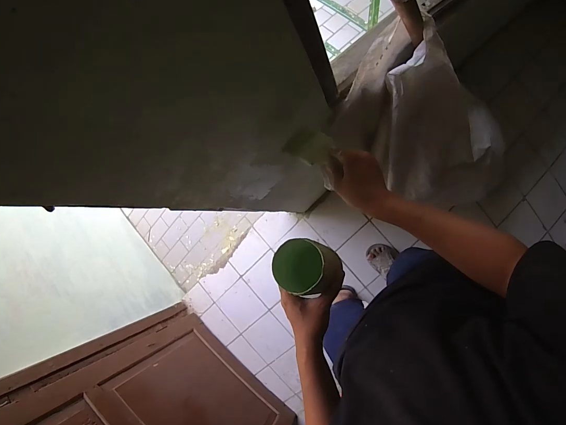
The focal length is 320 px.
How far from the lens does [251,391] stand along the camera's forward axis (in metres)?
1.392

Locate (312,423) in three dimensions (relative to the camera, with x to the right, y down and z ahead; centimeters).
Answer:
(4.5, 32.8, 42.2)

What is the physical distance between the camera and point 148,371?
1.089 meters

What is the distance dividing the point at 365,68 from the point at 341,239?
87.6 cm

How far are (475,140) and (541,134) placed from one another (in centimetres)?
69.7

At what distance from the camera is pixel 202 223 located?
71.41 inches

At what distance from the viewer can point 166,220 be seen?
1907 mm

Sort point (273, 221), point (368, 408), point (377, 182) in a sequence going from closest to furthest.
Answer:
point (368, 408), point (377, 182), point (273, 221)

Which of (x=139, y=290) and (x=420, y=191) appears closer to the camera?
(x=420, y=191)

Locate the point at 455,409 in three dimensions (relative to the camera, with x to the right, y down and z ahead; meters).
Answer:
(0.135, 0.149, 0.186)

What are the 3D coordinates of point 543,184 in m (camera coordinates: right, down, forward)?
(1.193, -0.166, 1.111)

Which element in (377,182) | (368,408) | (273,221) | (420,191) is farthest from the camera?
(273,221)

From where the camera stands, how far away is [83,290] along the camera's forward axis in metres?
1.227

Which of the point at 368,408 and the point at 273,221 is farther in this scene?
the point at 273,221

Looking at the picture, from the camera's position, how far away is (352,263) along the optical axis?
1398 millimetres

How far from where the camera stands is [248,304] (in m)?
1.528

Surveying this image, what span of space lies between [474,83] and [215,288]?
1.650m

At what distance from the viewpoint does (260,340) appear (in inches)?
60.19

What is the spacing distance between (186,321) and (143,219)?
2.597 feet

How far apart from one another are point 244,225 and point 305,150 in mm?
1168

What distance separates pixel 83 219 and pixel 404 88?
1.718 m

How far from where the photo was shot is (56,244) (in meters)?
1.295
